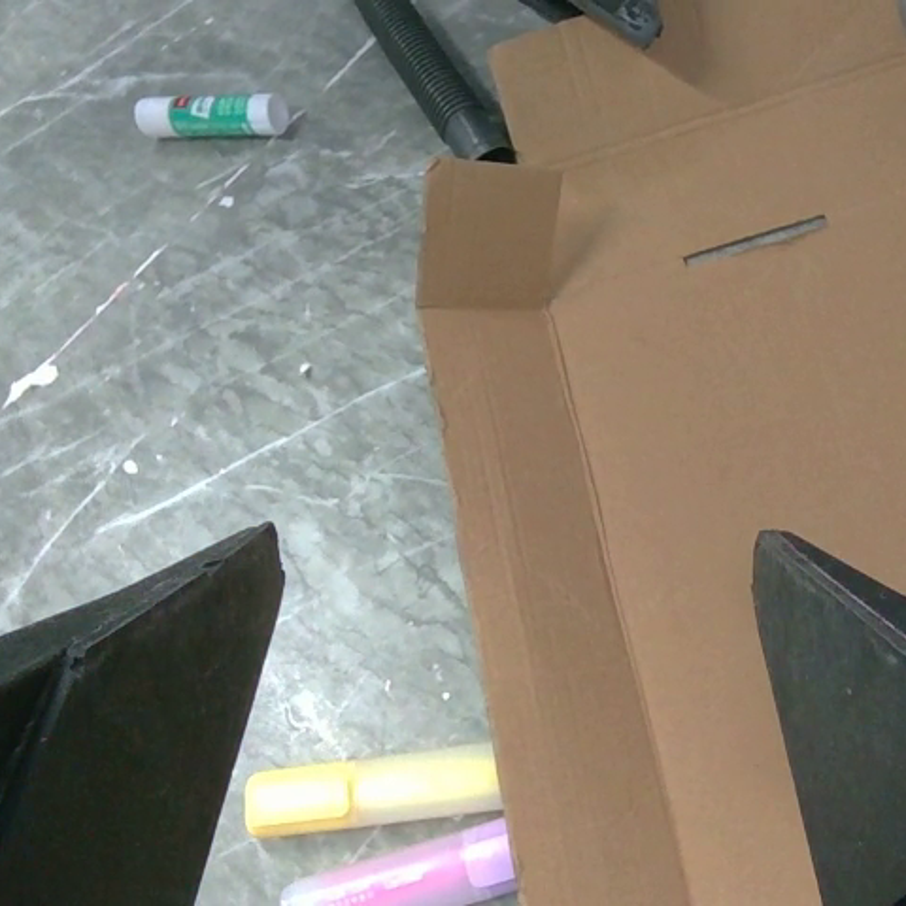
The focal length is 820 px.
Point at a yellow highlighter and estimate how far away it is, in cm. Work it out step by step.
Location: (429, 784)
Endpoints: (367, 762), (375, 825)
Size in the image = √((375 - 367)² + (825 - 762)²) = 64 px
Actual size ≈ 2.2 cm
Depth = focal length · actual size / size in the image = 820 · 2.2 / 64 = 28.2 cm
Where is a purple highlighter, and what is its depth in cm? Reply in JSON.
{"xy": [457, 869], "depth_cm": 28.1}
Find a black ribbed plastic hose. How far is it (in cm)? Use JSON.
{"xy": [469, 127], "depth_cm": 36.8}
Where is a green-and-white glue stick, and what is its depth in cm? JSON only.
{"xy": [195, 114], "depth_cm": 41.6}
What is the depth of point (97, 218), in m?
0.43
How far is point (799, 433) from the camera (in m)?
0.31
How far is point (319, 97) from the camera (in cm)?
42.4
